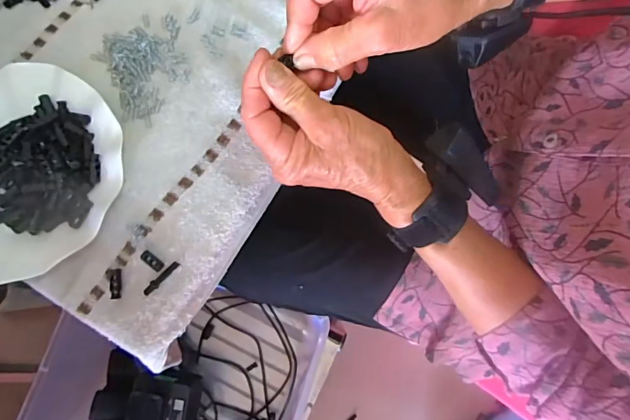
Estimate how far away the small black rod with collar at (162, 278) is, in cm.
36.2
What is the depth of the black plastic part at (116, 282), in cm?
36.0
